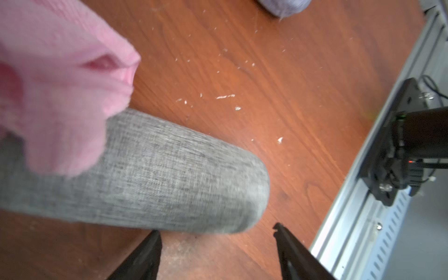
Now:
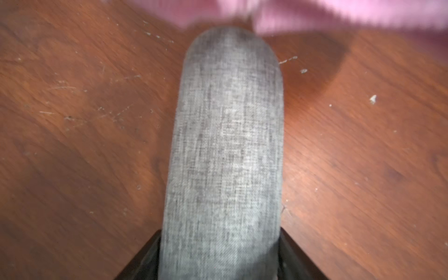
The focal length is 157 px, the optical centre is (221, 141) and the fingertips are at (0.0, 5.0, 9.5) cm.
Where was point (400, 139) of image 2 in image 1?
[290, 171]
